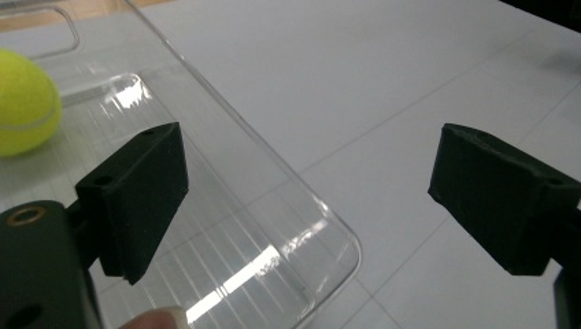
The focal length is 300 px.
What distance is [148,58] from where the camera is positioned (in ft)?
0.916

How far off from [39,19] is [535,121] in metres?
0.572

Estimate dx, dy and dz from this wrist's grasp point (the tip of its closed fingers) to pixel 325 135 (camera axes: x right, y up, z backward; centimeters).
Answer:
(2.4, 2.0, -13.8)

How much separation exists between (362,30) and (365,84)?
121 mm

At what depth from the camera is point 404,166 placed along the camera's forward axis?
23.6 centimetres

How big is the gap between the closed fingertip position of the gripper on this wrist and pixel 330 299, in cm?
9.8

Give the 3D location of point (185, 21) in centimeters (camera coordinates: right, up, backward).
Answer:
(-11.9, 16.3, -33.5)

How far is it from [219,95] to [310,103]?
0.263 ft

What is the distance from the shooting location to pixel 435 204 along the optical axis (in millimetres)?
216

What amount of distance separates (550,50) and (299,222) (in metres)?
0.474

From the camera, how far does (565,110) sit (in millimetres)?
322

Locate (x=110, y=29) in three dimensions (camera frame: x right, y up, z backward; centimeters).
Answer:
(-18.5, 13.9, -30.3)

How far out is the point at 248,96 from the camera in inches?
10.38

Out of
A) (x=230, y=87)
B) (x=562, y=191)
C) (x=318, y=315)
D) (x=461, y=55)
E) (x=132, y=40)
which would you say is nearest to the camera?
(x=562, y=191)

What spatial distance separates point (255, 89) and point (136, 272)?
22.0 cm

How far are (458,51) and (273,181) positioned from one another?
0.326 meters

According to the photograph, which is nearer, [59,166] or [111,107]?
[59,166]

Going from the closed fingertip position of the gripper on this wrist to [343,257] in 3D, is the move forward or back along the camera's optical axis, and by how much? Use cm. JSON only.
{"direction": "forward", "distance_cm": 7.3}

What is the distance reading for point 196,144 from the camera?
0.717ft

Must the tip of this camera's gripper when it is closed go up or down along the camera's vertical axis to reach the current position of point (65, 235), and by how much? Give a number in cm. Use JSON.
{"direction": "down", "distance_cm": 1.8}

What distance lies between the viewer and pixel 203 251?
17.2 cm

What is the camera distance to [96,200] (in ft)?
0.209

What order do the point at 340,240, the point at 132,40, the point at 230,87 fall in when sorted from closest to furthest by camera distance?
the point at 340,240 → the point at 230,87 → the point at 132,40

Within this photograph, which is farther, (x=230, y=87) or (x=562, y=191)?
(x=230, y=87)

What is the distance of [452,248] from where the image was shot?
7.67 inches

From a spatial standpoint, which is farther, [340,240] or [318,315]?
[340,240]

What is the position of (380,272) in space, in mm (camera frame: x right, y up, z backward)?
(54, -64, -178)
